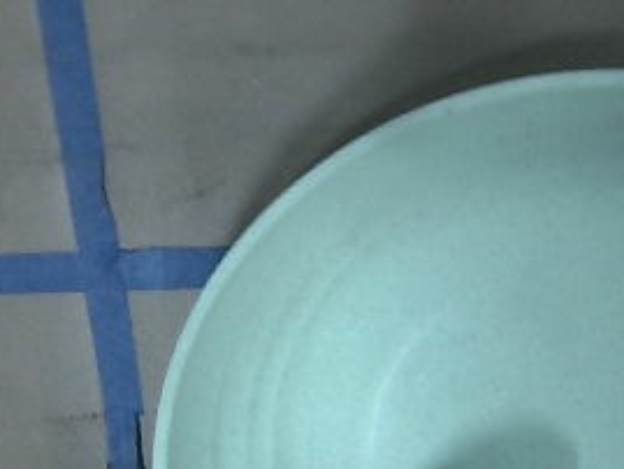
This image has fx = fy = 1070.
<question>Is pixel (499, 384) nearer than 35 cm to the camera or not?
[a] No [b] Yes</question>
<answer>b</answer>
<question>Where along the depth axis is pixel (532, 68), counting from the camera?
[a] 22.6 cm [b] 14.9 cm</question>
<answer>a</answer>
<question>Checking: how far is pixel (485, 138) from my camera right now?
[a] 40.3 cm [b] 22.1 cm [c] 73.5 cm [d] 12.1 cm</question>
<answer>b</answer>
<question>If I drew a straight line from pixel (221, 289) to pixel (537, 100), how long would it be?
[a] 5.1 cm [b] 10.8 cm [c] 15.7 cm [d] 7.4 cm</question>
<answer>d</answer>
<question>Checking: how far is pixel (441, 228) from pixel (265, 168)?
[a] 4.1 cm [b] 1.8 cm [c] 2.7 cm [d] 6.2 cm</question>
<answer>a</answer>
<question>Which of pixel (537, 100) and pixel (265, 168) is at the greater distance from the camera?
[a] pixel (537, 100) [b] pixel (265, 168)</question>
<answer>b</answer>
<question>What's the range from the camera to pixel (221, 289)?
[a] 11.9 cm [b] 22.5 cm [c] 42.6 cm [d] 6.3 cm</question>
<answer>b</answer>
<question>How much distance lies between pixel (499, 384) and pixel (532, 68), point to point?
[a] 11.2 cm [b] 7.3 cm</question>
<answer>b</answer>
